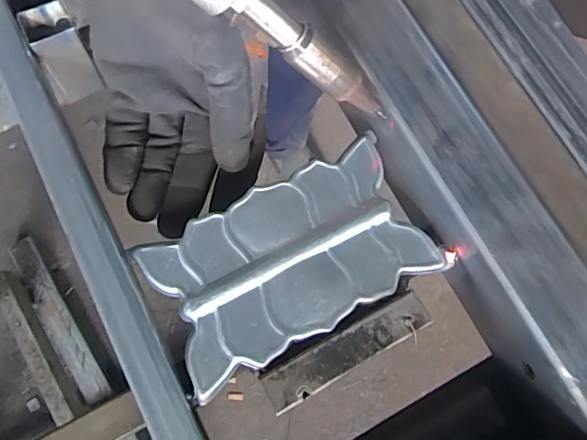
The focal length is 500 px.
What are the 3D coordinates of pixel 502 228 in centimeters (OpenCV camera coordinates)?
(9.4, 0.4, 22.7)

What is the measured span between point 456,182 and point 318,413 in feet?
2.948

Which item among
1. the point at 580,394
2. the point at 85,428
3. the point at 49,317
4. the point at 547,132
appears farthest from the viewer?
the point at 49,317

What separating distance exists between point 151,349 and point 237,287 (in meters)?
0.047

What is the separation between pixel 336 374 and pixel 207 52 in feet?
0.531

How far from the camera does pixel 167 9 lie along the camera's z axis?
23.7cm

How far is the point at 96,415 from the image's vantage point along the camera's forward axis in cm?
23.9

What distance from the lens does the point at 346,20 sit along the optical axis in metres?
0.254

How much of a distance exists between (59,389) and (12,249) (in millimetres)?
393

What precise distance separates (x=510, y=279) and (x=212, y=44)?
173 mm

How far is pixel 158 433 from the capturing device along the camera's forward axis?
0.215 metres

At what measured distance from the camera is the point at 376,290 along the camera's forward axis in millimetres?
240

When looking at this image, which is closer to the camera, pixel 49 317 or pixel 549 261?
pixel 549 261

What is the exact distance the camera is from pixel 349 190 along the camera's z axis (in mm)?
254

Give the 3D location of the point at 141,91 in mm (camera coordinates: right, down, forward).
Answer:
(-82, -69, 272)

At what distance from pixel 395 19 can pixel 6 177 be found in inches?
43.89

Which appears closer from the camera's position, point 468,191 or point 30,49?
point 468,191

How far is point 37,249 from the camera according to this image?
3.444 ft

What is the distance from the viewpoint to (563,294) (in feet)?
0.722

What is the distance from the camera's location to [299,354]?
0.748 feet

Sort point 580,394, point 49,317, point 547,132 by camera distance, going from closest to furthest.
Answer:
point 580,394
point 547,132
point 49,317

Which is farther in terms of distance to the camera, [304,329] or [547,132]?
[547,132]

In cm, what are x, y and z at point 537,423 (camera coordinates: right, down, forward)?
(12.3, 10.2, 25.3)
